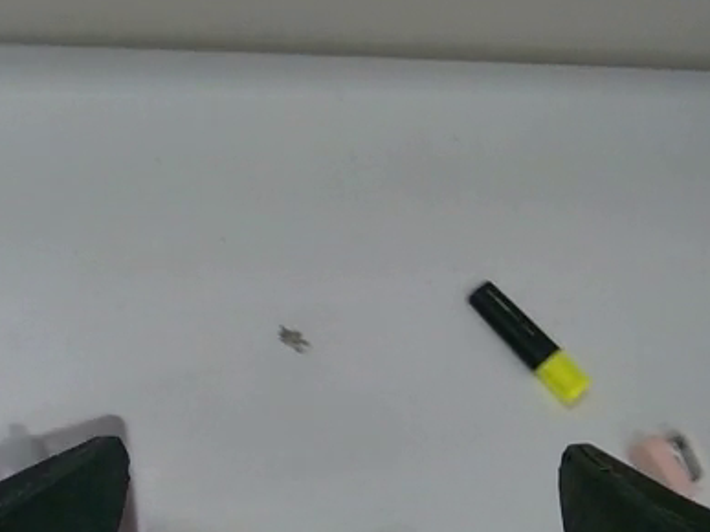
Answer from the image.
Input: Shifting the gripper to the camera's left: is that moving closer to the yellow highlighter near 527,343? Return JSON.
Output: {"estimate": "no"}
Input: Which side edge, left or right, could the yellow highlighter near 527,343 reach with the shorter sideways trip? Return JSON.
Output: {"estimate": "right"}
